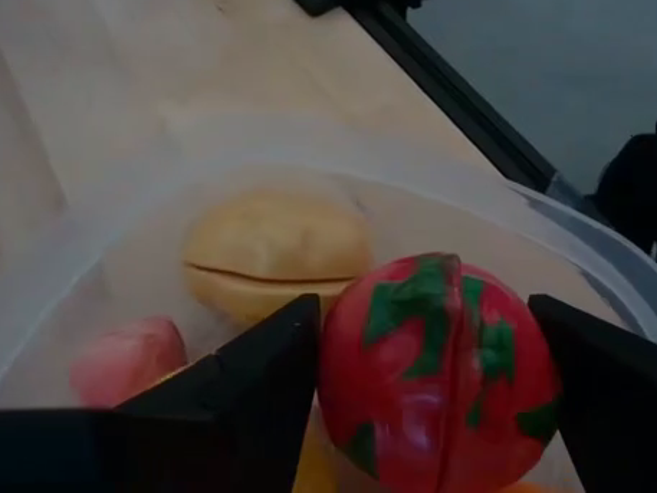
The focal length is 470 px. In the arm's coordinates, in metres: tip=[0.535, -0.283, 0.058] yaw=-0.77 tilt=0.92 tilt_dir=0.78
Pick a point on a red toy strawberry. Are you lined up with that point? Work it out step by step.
Red toy strawberry: at (439, 380)
Where the gripper would land if lowered straight down: (426, 319)
Error right in the picture ≈ -0.002 m
Error up in the picture ≈ -0.023 m
Picture right, in the arm's axes = (cos(yaw), sin(yaw)) = (cos(-0.77), sin(-0.77)) = (0.718, -0.696)
Picture up, in the arm's axes = (-sin(yaw), cos(yaw)) = (0.696, 0.718)
Move = error right × picture right + error up × picture up = -0.002 × (0.718, -0.696) + (-0.023) × (0.696, 0.718) = (-0.017, -0.015) m
Target = tip + move = (0.535, -0.283) + (-0.017, -0.015) = (0.518, -0.298) m
Length of the move = √((-0.017)² + (-0.015)²) = 0.023 m
Lined up (within 0.02 m)? 0.023 ≥ 0.02, so no
